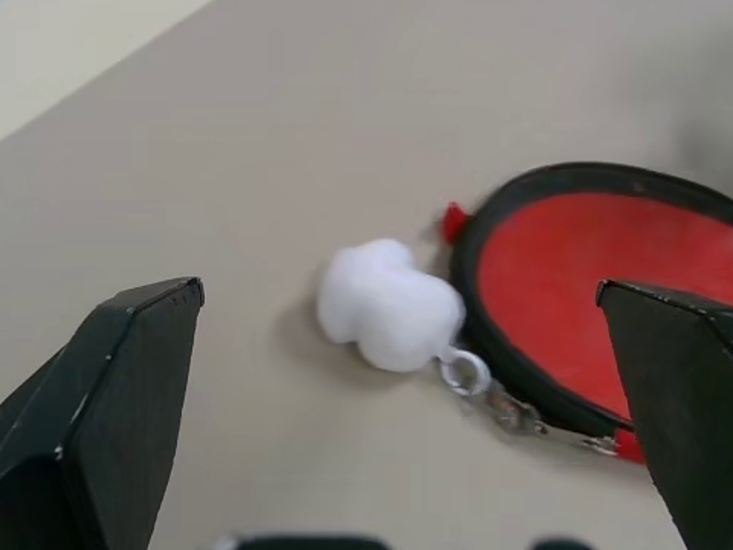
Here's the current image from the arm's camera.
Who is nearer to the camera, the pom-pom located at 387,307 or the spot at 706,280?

The pom-pom located at 387,307 is in front.

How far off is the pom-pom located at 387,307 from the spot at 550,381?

My estimate is 7.3 cm.

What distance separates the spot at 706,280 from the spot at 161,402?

They're about 29.2 cm apart.

